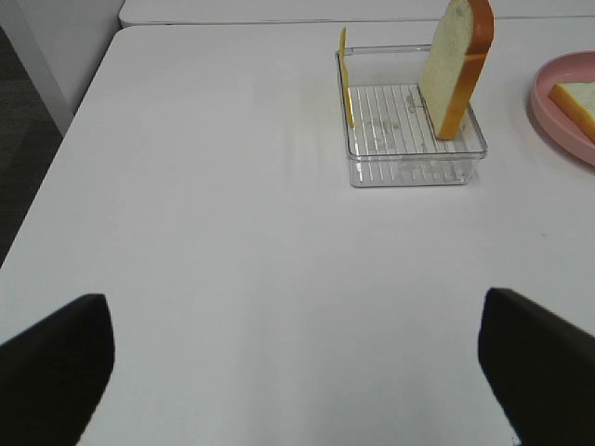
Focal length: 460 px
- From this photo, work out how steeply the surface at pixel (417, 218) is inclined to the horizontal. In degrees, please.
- 0 deg
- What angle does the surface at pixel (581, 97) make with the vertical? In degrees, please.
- 86 deg
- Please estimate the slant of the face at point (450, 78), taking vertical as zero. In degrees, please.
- 3 deg
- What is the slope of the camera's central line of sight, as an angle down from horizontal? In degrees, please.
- 52 deg
